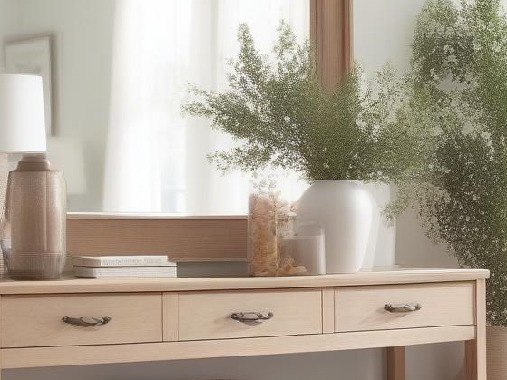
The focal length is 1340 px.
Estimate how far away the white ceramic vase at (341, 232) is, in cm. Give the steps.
Edges: (336, 180), (336, 273)
Real size ~ 23.6 cm
Size in pixels = 273 - 180 = 93 px
Distance = focal length * real size / size in pixels = 1340 * 23.6 / 93 = 340.0 cm
